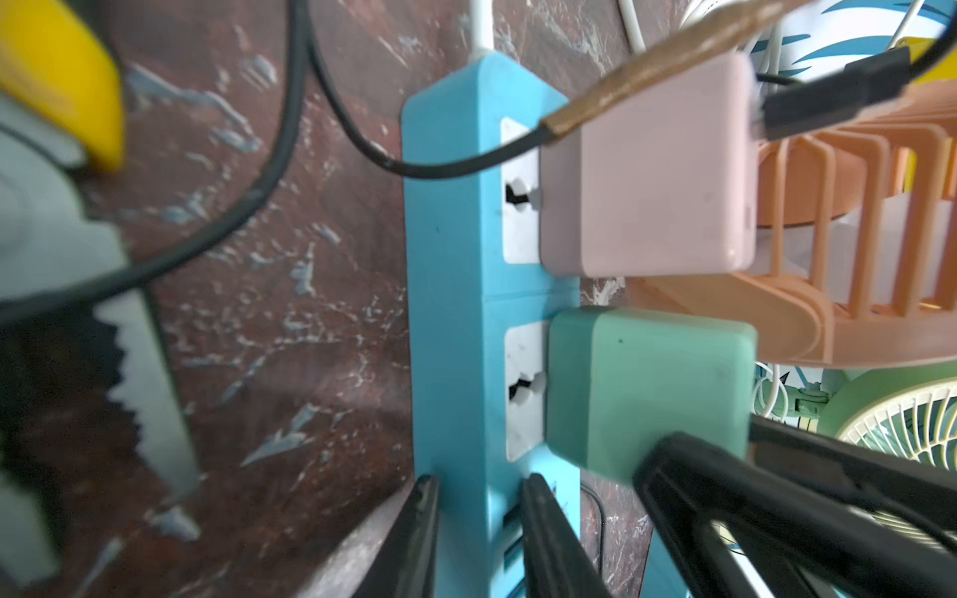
Query: How far do I need to slide sideways to line up with the pink charger?
Result: 0.038 metres to the right
Query: Robot, how far forward along the approach axis is the pink charger from your fingertips?
Result: about 0.013 metres
Query: Up or down relative to the camera picture to get the arm pointing at the pink charger?
Result: up
